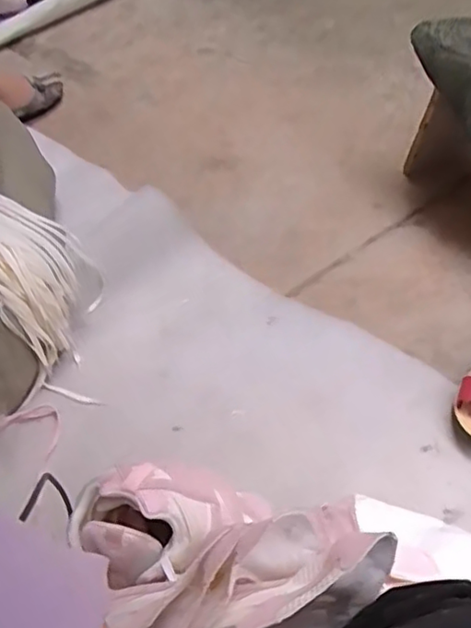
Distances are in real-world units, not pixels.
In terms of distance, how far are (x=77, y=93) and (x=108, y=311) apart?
1.997 ft

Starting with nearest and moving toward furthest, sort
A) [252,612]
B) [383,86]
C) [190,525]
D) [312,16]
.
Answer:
[252,612], [190,525], [383,86], [312,16]

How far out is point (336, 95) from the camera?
4.623ft

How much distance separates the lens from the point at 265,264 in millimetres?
1095

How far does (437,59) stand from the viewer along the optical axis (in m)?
0.993

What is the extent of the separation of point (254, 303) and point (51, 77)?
74.2 cm

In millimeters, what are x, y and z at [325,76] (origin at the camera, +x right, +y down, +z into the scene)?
(196, -510, 1471)

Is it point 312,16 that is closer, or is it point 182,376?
point 182,376

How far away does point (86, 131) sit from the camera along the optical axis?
4.436 ft

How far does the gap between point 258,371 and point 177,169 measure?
20.38 inches

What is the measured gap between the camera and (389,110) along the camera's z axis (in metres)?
1.308

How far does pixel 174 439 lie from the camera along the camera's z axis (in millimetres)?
875

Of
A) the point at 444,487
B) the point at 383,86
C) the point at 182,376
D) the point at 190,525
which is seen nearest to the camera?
the point at 190,525

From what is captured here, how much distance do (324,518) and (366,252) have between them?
52.9 cm

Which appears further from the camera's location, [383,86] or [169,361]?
[383,86]

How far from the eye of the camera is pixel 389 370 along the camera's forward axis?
89.1 centimetres

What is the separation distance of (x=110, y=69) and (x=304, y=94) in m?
0.424

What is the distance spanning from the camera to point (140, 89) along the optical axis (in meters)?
1.391

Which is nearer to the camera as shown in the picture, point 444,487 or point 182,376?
point 444,487

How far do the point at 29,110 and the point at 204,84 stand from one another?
1.222 ft

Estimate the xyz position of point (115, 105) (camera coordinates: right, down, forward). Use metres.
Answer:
(-0.256, -0.427, 1.387)

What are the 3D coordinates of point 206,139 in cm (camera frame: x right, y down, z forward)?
(-6.2, -33.9, 131.9)

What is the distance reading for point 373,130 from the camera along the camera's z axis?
1.293m
